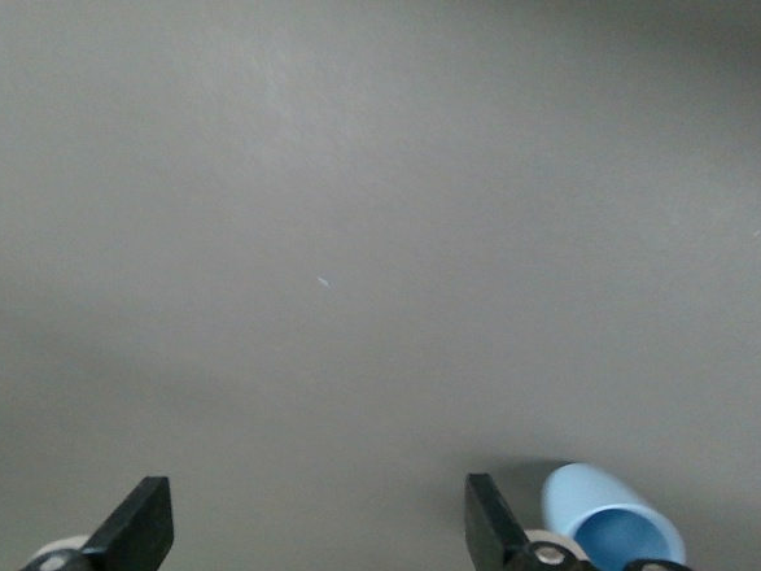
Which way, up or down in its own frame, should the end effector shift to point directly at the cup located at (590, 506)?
down
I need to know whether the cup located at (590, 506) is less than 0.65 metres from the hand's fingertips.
yes
